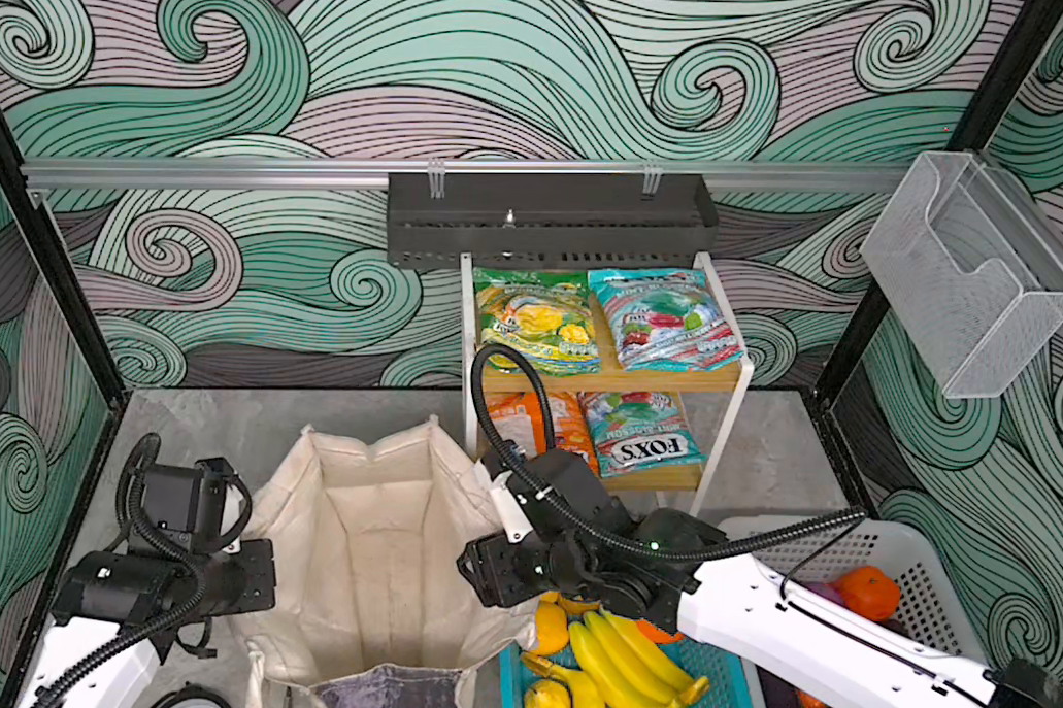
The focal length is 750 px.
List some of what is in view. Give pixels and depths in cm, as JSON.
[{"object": "silver aluminium rail", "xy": [570, 169], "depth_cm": 96.4}, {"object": "green-red candy bag", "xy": [658, 318], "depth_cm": 78.9}, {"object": "green Fox's candy bag", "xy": [634, 432], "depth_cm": 92.7}, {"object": "yellow lemon front", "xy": [547, 705], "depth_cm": 84.7}]
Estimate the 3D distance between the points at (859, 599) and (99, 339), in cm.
113.9
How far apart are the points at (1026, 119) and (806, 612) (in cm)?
74.8
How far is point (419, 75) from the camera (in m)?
0.896
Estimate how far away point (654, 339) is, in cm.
77.5
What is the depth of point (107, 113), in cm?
93.0
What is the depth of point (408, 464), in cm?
85.6
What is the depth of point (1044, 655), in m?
0.845
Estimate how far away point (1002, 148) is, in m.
0.898
